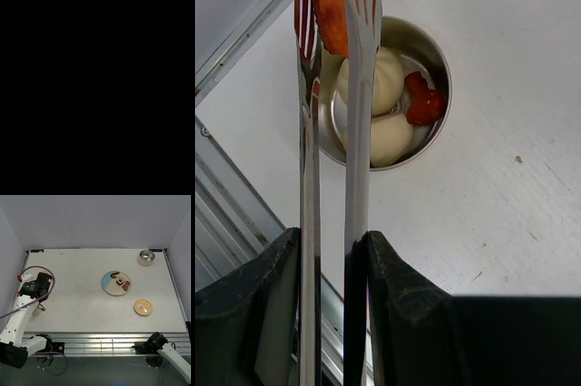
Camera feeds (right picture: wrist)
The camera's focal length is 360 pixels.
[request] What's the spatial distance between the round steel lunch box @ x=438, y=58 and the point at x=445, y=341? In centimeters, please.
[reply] 25.0
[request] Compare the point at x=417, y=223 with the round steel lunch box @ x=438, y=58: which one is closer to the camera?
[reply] round steel lunch box @ x=438, y=58
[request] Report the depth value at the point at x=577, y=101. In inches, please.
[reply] 12.3
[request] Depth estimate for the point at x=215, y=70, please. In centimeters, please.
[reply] 37.2
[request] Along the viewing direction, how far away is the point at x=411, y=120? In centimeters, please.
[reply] 28.4
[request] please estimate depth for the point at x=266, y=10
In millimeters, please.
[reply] 361
